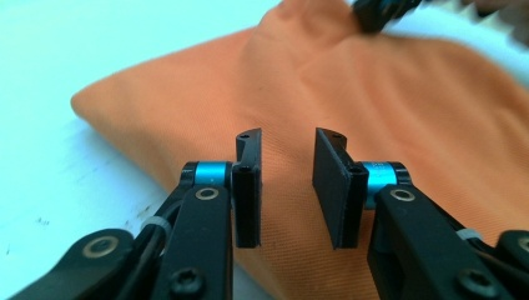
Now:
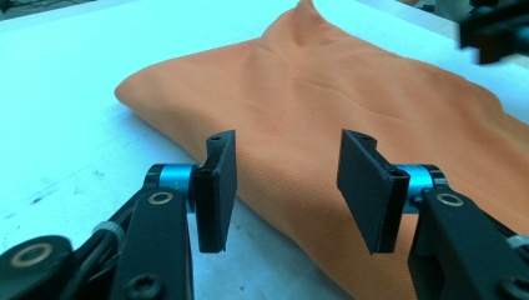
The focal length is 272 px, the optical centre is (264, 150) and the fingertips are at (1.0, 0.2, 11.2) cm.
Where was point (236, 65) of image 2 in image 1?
[229, 60]
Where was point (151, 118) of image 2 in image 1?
[116, 139]
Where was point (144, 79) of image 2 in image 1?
[111, 88]
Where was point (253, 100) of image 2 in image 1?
[252, 104]
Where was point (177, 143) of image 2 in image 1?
[148, 174]
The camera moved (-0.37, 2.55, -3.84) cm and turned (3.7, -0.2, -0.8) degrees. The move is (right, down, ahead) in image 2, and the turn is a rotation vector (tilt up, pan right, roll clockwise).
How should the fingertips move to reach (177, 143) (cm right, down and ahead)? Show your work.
Same point in image 1: (148, 174)
Lens distortion: small
Without the rotation = (148, 174) rotated by (-3.7, 0.2, 0.8) degrees = (148, 190)
Parallax in y = 190 - 143 = 47 px
Pixels from centre = 190 - 150 = 40 px
Depth = (focal length * move down - pixels from centre * move ahead) / parallax = (272 * 2.55 - 40 * (-3.84)) / 47 = (693.6 - (-153.6)) / 47 = 847.2 / 47 = 18.0 cm
Right of the camera = (x - centre x) * depth / focal length = (177 - 264) * 18.0 / 272 = -5.8 cm
Down from the camera = (y - centre y) * depth / focal length = (143 - 150) * 18.0 / 272 = -0.5 cm
Offset = (right, down, depth) - fingertips = (-5.8, -0.5, 18.0) - (1.0, 0.2, 11.2) = (-6.8, -0.7, 6.8) cm
Between the fingers? no
